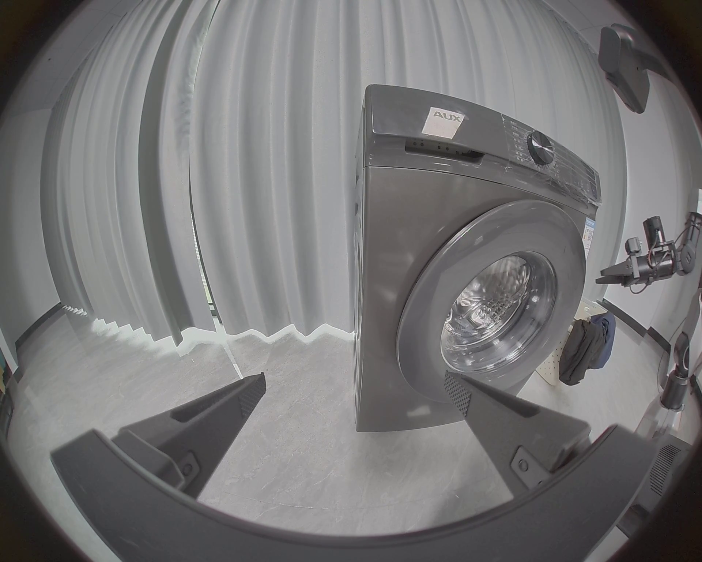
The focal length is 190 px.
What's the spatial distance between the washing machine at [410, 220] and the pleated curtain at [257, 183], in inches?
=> 27.2 inches
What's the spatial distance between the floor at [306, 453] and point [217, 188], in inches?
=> 40.5 inches
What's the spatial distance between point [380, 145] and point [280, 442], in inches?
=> 30.9 inches
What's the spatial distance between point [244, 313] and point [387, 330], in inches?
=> 33.5 inches
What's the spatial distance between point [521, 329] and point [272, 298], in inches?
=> 37.8 inches
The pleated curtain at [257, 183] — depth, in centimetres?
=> 67.1 centimetres
